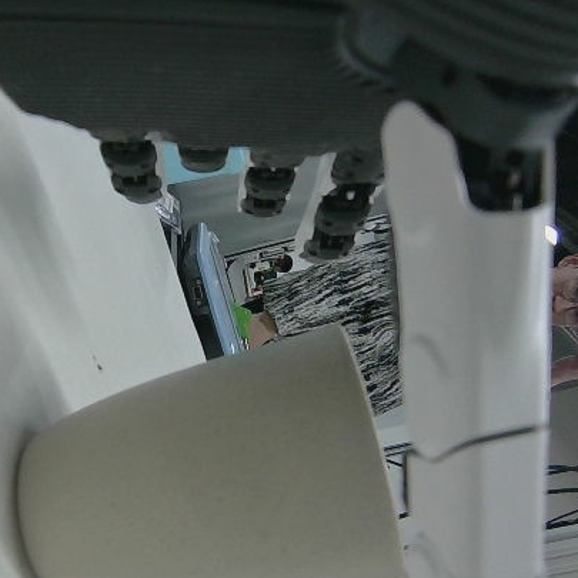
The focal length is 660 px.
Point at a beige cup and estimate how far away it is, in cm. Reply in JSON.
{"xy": [226, 477], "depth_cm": 17.2}
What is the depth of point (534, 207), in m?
0.076
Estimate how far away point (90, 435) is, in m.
0.194
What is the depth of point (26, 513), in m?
0.195
